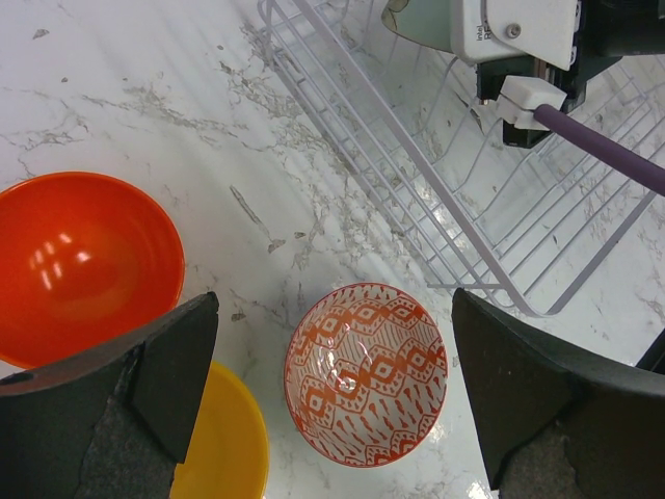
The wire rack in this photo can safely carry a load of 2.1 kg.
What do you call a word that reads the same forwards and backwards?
A word that reads the same in both directions is called a palindrome.
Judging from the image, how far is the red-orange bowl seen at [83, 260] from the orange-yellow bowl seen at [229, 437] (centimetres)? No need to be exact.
14 cm.
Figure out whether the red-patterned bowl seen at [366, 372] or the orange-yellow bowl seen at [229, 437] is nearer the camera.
The orange-yellow bowl.
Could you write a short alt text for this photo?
Bowls and a white wire rack on a marbled surface, seen between two dark gripper fingers.
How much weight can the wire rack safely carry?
The wire rack can safely carry 2.1 kg.
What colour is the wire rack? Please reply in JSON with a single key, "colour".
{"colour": "white"}
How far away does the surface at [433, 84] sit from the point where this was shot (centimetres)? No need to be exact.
40 cm.
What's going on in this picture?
A gripper with two dark fingers hovers over a marble-look surface holding several bowls and a white wire rack, with part of another device at the top right.
